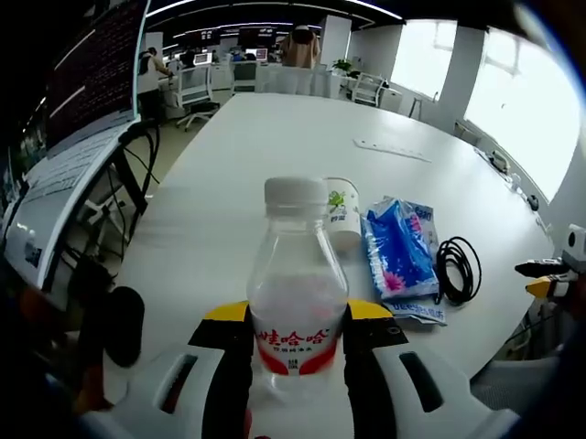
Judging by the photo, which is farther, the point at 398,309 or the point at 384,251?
the point at 384,251

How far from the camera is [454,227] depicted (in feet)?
1.022

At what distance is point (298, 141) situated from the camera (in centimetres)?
45.9

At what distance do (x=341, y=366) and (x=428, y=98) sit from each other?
12.476 ft

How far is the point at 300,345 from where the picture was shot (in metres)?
0.086

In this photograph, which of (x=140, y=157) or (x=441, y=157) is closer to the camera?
(x=441, y=157)

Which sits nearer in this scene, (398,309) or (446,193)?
(398,309)

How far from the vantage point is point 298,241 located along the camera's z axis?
91 mm

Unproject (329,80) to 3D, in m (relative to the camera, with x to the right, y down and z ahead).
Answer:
(0.174, -0.785, 0.897)

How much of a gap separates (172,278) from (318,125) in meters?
0.555

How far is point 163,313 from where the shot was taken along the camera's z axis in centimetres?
16.0

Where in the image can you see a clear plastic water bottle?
(298,302)

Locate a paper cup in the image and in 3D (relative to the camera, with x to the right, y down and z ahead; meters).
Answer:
(343, 212), at (0.052, -0.006, 0.222)

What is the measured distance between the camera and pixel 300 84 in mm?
890

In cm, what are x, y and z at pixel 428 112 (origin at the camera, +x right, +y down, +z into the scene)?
(219.8, -180.1, 237.6)

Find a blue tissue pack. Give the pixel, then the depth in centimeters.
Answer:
(396, 251), 22.2 centimeters

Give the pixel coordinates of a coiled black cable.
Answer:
(458, 268)

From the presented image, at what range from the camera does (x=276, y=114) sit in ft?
1.954

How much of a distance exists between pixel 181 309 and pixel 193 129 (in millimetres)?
2820

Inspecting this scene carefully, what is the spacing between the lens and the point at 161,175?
1507mm

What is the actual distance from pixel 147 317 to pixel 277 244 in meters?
0.204
